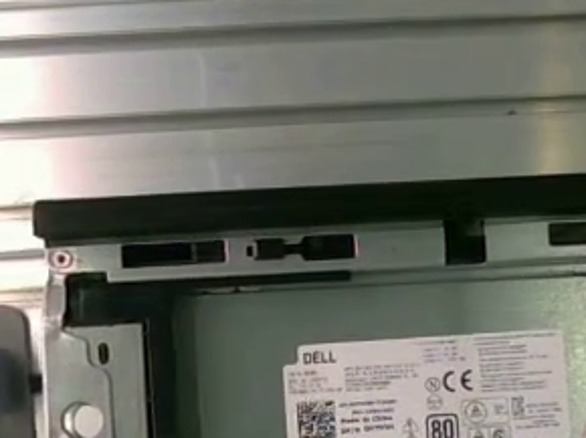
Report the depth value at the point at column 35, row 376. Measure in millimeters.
Estimated at 363 mm.
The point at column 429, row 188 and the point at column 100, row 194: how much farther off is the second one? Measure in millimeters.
Close to 168 mm.
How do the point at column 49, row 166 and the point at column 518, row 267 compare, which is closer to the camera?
Closer: the point at column 518, row 267
